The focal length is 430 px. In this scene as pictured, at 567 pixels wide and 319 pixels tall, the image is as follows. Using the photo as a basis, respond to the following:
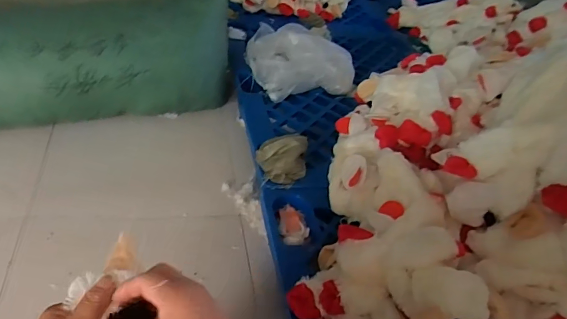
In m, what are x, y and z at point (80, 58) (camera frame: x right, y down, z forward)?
(-0.627, -0.313, 1.323)

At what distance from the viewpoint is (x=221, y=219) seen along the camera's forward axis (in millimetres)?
1297

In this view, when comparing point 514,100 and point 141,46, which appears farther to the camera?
point 141,46

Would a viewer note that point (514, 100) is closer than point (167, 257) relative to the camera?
Yes

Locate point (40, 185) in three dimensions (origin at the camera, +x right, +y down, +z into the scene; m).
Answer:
(-0.704, 0.075, 1.241)

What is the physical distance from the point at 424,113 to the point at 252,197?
1.917 ft

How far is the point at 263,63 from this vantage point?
1683mm

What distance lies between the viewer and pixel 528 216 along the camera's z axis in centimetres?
91.3

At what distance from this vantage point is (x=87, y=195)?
1.254 meters

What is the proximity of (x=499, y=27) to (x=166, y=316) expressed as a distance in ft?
7.718

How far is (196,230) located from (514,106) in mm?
909

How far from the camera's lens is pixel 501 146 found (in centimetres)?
94.4

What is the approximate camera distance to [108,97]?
4.687 feet

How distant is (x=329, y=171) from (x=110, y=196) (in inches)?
26.06

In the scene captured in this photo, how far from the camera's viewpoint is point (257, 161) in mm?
1304

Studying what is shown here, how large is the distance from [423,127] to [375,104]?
0.205 m

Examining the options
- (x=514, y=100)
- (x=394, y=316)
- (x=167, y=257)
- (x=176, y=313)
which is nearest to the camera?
(x=176, y=313)

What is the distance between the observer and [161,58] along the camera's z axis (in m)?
1.454

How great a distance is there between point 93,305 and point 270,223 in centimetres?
79.4

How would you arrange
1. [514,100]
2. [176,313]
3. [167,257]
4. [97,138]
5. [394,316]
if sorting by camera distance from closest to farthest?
[176,313] < [394,316] < [514,100] < [167,257] < [97,138]

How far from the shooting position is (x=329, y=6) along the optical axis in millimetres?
2482

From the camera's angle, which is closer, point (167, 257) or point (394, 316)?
point (394, 316)

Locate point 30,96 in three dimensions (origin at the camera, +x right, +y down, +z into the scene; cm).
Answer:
(-78.7, -19.6, 133.3)
